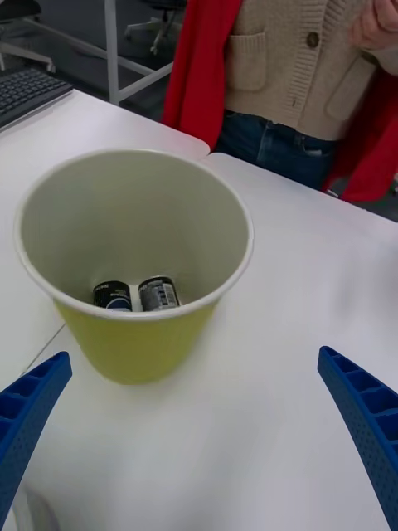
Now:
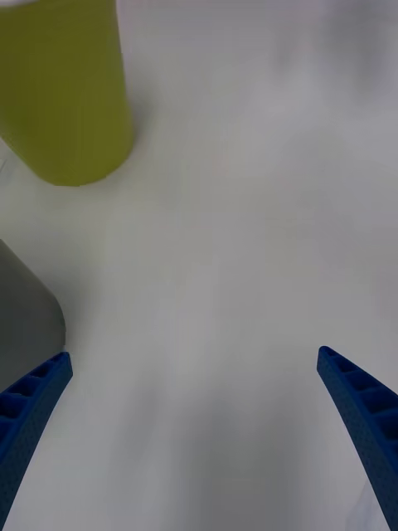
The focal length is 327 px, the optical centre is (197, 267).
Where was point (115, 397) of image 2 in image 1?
out of view
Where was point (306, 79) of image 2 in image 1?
[366, 329]
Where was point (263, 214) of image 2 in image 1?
[310, 487]
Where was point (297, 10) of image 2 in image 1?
[362, 253]
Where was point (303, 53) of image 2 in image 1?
[365, 299]
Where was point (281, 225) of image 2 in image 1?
[328, 509]
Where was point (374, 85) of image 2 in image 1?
out of view
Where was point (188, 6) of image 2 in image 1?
[268, 219]
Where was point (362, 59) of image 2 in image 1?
out of view
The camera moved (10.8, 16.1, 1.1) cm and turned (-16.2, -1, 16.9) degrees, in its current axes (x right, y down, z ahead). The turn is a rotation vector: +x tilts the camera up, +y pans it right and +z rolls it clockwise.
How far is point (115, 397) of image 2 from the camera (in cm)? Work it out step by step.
Same point in image 1: out of view, so can't triangulate
Depth by eye ≈ 33.5 cm
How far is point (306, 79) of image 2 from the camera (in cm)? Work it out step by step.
Same point in image 1: (366, 329)
Lens distortion: small
With the camera's turn undone = (366, 329) rotated by (16.2, 1, -16.9) degrees = (372, 184)
Disparity in y = 184 − 79 = 105 px
Pixels from centre = 184 − 267 = -83 px
Depth = (focal length × move down − pixels from centre × move ahead) / disparity = (327 × 16.1 − (-83) × 1.1) / 105 = (5264.7 − (-91.3)) / 105 = 5356 / 105 = 51.0 cm
